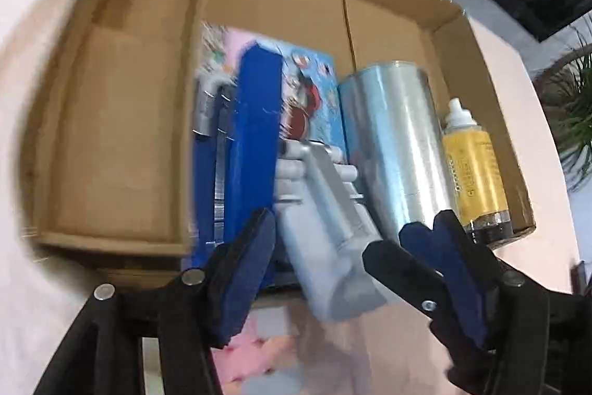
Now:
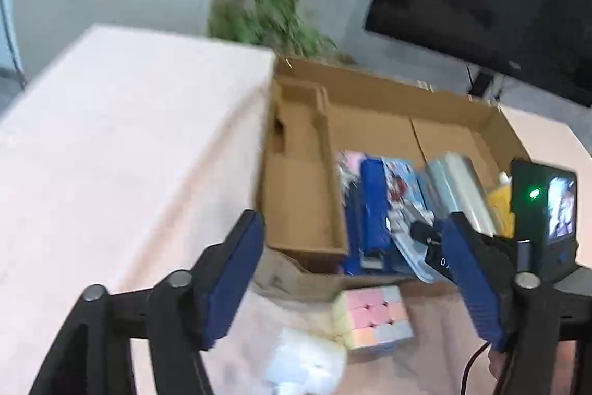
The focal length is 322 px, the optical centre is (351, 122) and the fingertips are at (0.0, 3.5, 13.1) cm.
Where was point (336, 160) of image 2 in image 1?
[204, 41]
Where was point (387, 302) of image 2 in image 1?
[263, 339]
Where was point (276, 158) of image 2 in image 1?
[103, 34]
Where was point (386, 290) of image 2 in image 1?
[263, 317]
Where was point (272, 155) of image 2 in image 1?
[97, 26]
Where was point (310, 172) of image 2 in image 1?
[155, 62]
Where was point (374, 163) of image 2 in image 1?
[267, 53]
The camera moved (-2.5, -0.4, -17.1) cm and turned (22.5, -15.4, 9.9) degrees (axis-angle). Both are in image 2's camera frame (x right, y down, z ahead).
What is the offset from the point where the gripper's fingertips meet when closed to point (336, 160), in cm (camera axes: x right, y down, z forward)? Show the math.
In image 1: (204, 41)
Lens distortion: too large to triangulate
Depth by eye ≈ 36.9 cm
Right of the camera = (x − centre x) × depth ÷ focal length = (336 − 351) × 36.9 ÷ 322 = -1.7 cm
Down from the camera = (y − centre y) × depth ÷ focal length = (160 − 122) × 36.9 ÷ 322 = 4.4 cm
From the fingertips = (right, down, depth) − fingertips = (-1.7, 4.4, 36.9) − (0.0, 3.5, 13.1) = (-1.7, 0.9, 23.8) cm
Between the fingers? no
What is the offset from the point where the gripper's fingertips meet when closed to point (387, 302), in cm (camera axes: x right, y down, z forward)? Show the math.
In image 1: (263, 339)
Lens distortion: noticeable, but triangulation still works here
Without the rotation = (263, 339) rotated by (-22.5, 15.4, -9.9) degrees = (402, 607)
Disparity in y = 607 − 302 = 305 px
Pixels from centre = 607 − 122 = 485 px
Depth = (focal length × move down − pixels from centre × move ahead) ÷ disparity = (322 × (-0.4) − 485 × (-17.1)) ÷ 305 = (-128.8 − (-8293.5)) ÷ 305 = 8164.7 ÷ 305 = 26.8 cm
Right of the camera ≈ 3.3 cm
Down from the camera ≈ 17.0 cm
From the fingertips = (right, down, depth) − fingertips = (3.3, 17.0, 26.8) − (0.0, 3.5, 13.1) = (3.3, 13.5, 13.7) cm
Between the fingers? no
